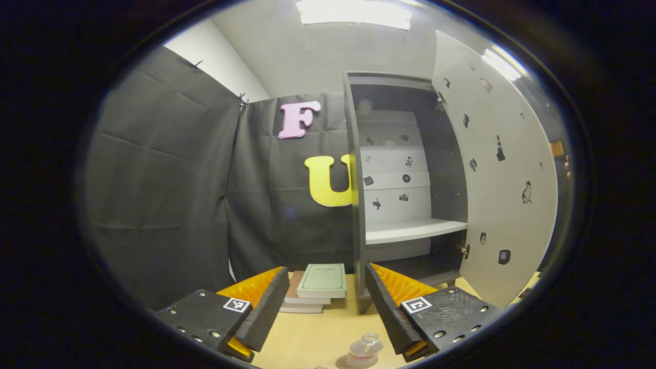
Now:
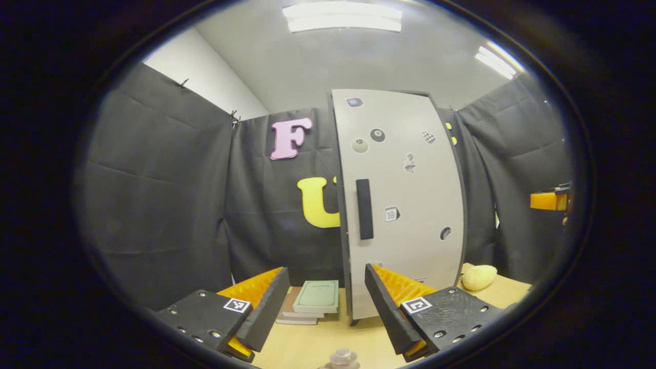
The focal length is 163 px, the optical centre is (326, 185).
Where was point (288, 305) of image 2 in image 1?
[291, 290]
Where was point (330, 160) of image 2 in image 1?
[338, 140]
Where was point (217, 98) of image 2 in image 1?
[224, 81]
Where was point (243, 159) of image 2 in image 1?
[249, 137]
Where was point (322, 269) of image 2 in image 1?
[327, 251]
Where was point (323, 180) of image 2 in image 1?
[330, 159]
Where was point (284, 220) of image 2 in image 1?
[289, 198]
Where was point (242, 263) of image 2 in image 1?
[240, 243]
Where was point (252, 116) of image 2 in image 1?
[259, 99]
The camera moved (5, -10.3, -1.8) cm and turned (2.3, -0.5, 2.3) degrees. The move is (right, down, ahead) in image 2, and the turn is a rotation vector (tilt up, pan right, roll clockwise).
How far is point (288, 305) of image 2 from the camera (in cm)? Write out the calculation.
Same point in image 1: (291, 290)
Lens distortion: too large to triangulate
Estimated depth: about 52.6 cm
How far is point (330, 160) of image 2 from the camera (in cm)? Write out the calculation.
Same point in image 1: (338, 140)
Lens distortion: too large to triangulate
Estimated depth: about 99.5 cm
